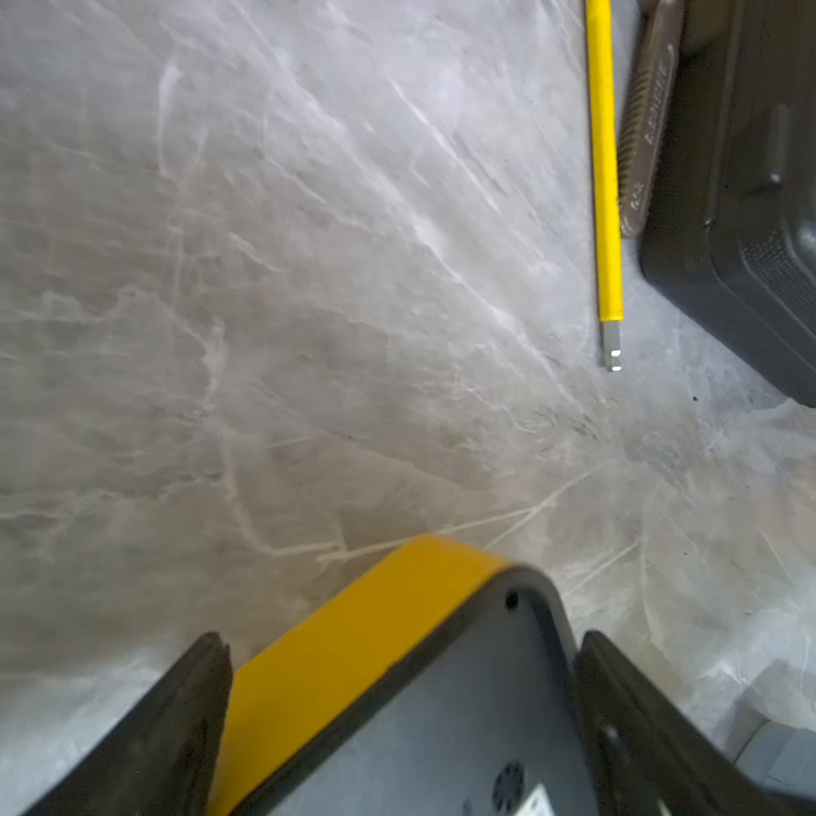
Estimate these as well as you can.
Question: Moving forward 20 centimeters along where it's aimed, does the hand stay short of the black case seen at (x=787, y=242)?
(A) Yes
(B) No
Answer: B

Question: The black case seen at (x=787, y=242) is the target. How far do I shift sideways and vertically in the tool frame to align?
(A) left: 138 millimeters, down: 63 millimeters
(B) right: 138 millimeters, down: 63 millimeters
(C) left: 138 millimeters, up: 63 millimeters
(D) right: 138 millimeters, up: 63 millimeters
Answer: D

